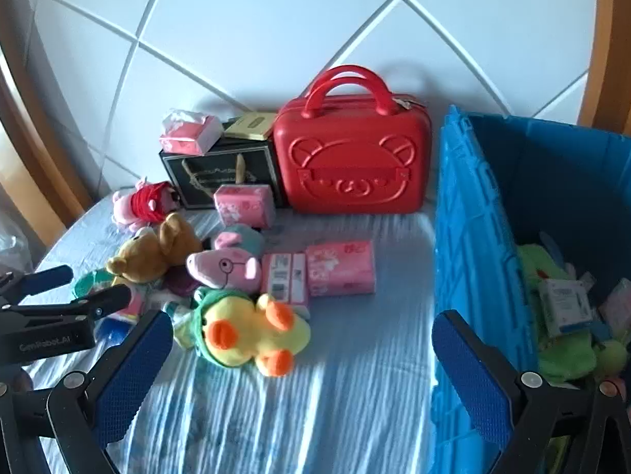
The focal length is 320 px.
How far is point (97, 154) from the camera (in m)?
0.867
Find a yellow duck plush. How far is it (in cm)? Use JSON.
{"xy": [230, 329], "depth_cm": 42.9}
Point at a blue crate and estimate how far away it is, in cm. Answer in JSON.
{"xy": [575, 187], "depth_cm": 37.7}
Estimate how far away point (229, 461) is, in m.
0.357
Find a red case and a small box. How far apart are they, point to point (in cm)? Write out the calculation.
Red case: at (356, 152), depth ~ 56.0 cm
Small box: at (339, 268), depth ~ 53.1 cm
Gap in the image plane ~ 20.6 cm
Depth gap = 56.0 - 53.1 = 2.9 cm
Total distance = sqrt(gap in the image plane**2 + depth gap**2) = sqrt(20.6**2 + 2.9**2) = 20.8 cm
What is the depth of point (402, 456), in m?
0.335
